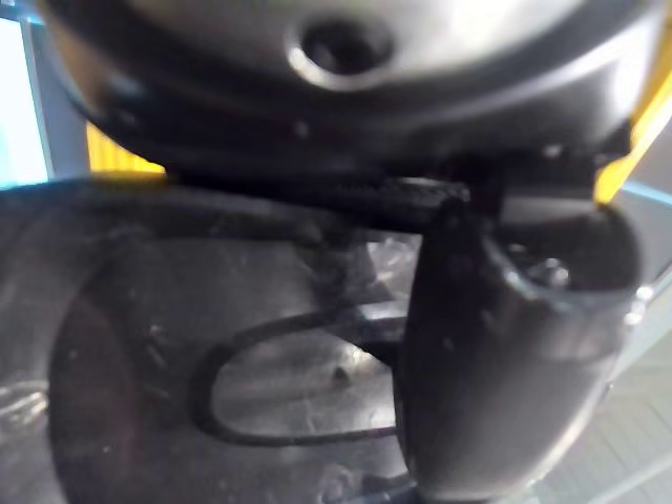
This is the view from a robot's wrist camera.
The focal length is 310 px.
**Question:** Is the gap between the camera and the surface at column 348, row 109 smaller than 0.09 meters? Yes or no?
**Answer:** Yes

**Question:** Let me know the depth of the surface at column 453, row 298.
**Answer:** Roughly 0.056 meters

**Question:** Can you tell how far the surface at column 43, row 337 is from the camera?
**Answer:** Roughly 0.067 meters

